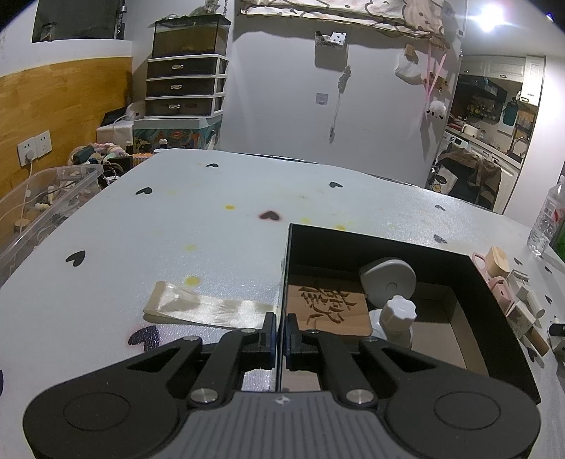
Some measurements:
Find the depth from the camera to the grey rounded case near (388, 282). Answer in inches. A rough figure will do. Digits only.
9
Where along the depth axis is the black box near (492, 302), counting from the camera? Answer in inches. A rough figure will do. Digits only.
7
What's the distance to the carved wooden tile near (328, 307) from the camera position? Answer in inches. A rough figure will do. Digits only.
8
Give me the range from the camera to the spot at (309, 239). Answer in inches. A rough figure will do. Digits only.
9
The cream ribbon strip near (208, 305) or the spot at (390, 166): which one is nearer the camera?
cream ribbon strip near (208, 305)
